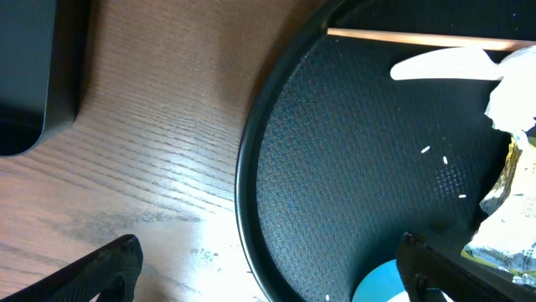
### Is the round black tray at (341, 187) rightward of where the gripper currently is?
Yes.

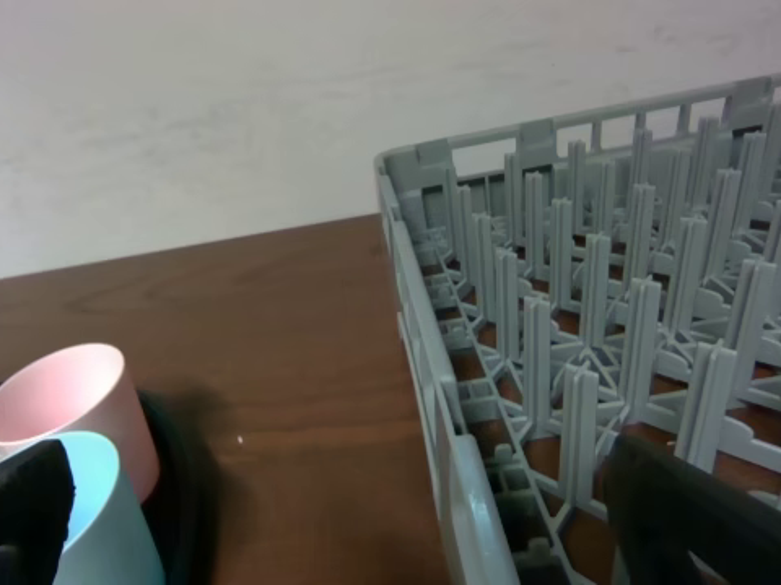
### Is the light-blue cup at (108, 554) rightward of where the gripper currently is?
No.

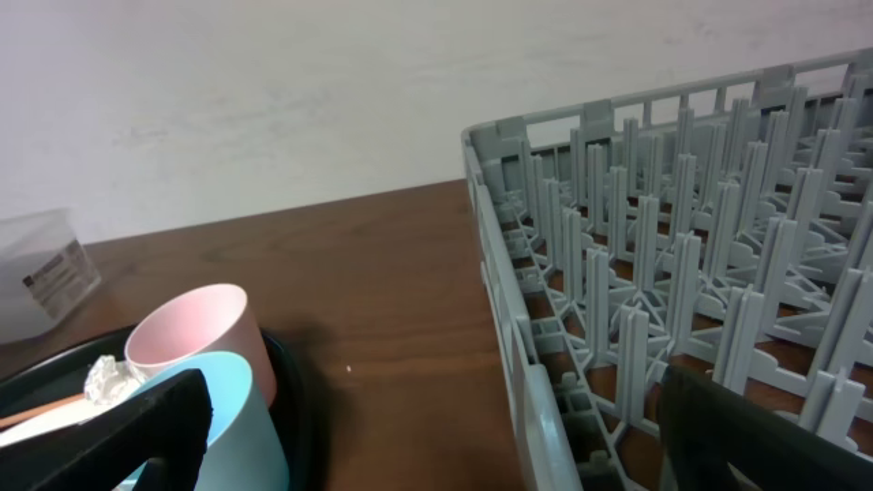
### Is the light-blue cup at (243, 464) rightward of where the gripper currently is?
No.

